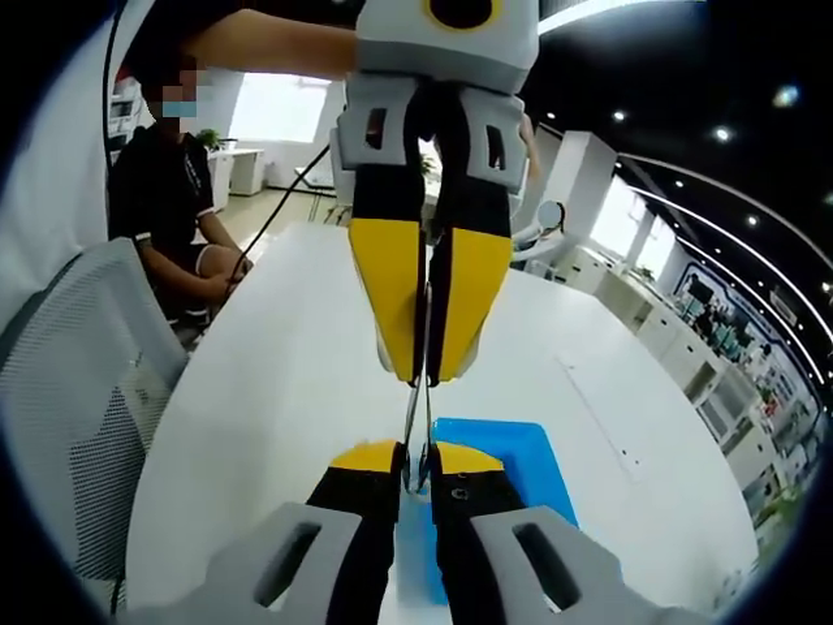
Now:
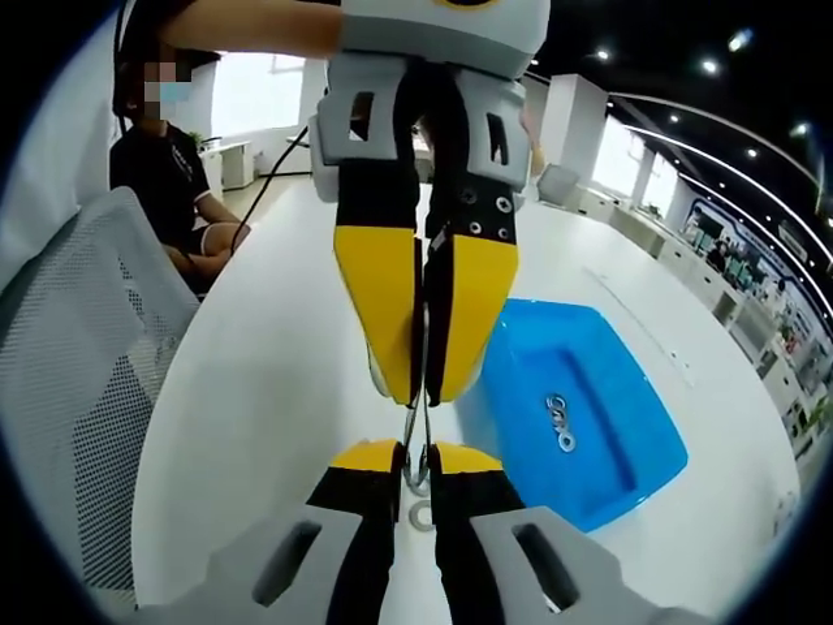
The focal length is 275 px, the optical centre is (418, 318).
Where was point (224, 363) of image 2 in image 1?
[211, 426]
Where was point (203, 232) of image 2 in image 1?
[201, 250]
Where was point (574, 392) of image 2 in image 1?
hidden
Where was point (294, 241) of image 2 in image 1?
[281, 303]
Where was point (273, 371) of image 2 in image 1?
[251, 442]
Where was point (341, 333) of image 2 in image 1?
[310, 416]
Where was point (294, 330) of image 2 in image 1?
[271, 405]
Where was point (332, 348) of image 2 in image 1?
[301, 429]
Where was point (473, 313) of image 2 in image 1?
moved
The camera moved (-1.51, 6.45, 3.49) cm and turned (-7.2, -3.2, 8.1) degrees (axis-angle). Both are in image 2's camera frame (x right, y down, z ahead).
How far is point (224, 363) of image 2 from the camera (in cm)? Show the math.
Same point in image 1: (211, 426)
Lens distortion: too large to triangulate
Estimated depth ≈ 17.3 cm
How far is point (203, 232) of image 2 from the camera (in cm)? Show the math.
Same point in image 1: (201, 250)
Lens distortion: too large to triangulate
Estimated depth ≈ 59.4 cm
